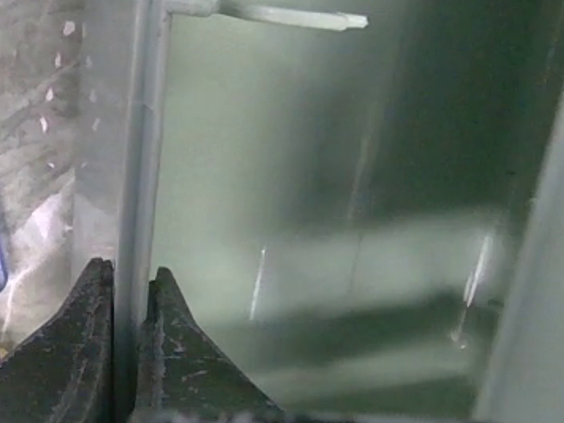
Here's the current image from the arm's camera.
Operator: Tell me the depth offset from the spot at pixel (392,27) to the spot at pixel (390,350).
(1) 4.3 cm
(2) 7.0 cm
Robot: 1
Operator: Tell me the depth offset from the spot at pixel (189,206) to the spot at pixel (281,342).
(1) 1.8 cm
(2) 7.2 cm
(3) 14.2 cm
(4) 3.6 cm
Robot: 4
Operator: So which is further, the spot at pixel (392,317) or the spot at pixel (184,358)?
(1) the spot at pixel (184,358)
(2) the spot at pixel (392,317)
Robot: 2
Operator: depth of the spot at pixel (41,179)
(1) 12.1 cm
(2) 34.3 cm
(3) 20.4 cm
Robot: 3
